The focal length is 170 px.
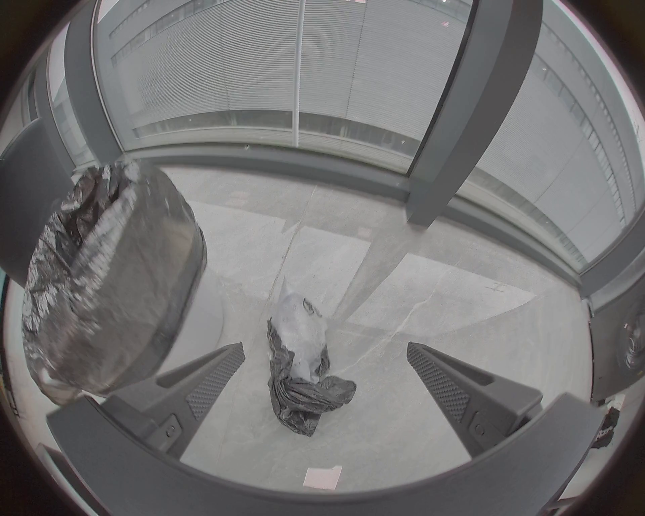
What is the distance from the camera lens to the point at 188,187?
1.363ft

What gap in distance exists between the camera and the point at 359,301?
1.020 feet

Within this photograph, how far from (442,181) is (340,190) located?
0.842 ft

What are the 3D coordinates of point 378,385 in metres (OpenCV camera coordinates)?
(0.091, 0.205, 0.237)

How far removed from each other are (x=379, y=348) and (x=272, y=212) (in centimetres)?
36.1

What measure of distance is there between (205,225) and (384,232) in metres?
0.421

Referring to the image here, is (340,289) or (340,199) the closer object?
(340,289)

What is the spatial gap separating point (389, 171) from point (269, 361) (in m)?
0.549

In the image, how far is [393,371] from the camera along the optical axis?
0.250 m

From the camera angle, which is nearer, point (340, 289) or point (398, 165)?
point (340, 289)

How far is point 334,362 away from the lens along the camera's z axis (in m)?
0.253

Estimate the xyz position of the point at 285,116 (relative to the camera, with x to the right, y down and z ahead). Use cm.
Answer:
(-10.5, -40.4, 40.5)

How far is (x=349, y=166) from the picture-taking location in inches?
17.63

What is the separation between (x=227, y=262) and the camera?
32.2cm

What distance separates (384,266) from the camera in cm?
35.2

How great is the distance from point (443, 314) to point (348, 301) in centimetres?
20.9

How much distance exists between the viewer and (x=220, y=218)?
369 millimetres

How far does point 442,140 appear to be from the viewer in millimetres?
284

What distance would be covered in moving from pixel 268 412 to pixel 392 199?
554 mm

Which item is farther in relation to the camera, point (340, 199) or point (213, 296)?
point (340, 199)

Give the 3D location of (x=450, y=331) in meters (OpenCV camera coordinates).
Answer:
(0.263, 0.148, 0.290)
